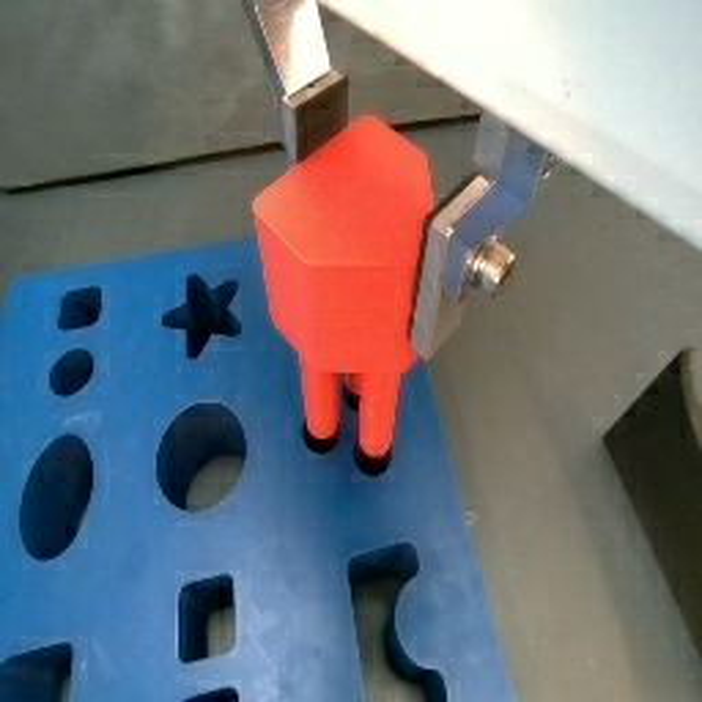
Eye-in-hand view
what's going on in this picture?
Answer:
a gripper with metal fingers is holding a red-orange block with pegs on its underside over a blue board full of shaped holes.
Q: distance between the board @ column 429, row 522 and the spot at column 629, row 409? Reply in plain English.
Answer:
Around 5.5 inches.
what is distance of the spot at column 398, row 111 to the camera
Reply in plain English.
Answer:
15.4 inches, roughly.
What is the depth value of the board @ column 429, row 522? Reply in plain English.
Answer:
Depth: 7.7 inches.
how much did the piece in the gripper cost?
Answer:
i can't tell its price from a photo.
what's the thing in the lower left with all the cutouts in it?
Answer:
a blue shape-sorting board
